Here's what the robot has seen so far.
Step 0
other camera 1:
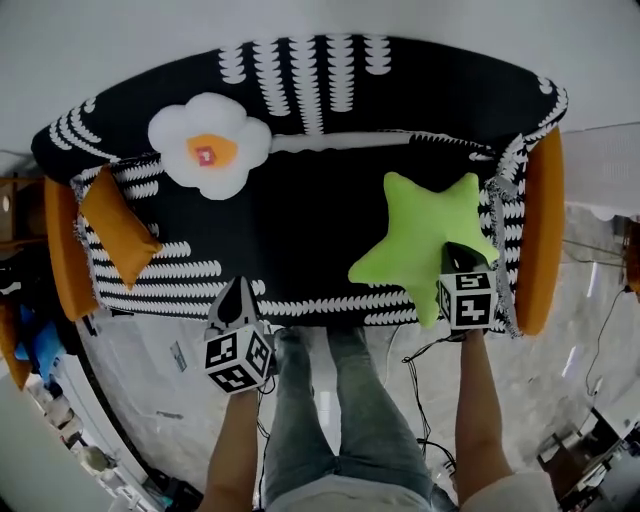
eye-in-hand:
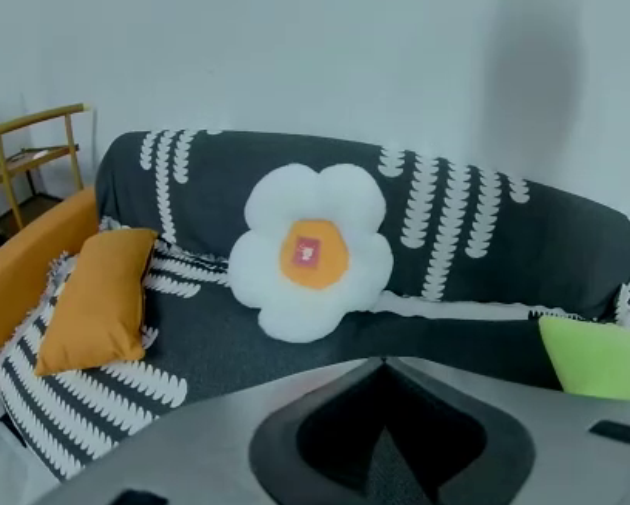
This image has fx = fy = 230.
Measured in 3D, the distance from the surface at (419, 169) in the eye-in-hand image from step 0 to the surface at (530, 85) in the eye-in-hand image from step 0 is 28 centimetres.
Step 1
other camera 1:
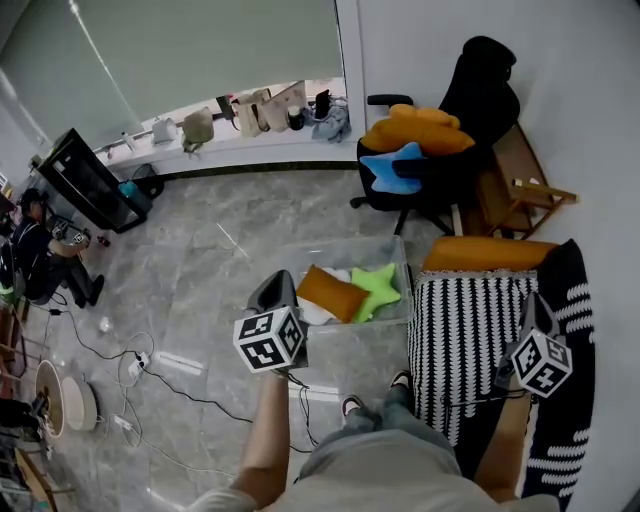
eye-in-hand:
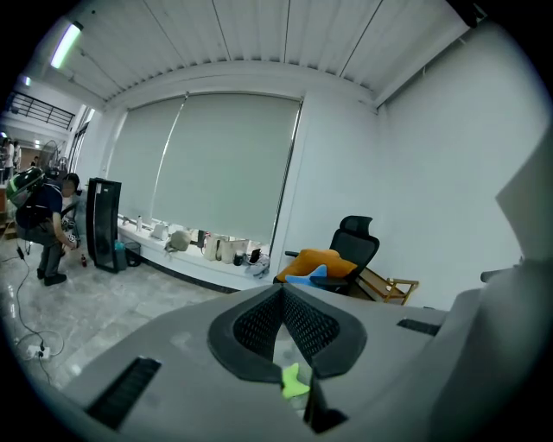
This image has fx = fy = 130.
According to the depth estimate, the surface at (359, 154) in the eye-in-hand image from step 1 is 121 centimetres from the camera.
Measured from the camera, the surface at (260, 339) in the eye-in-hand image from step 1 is 7 centimetres away.
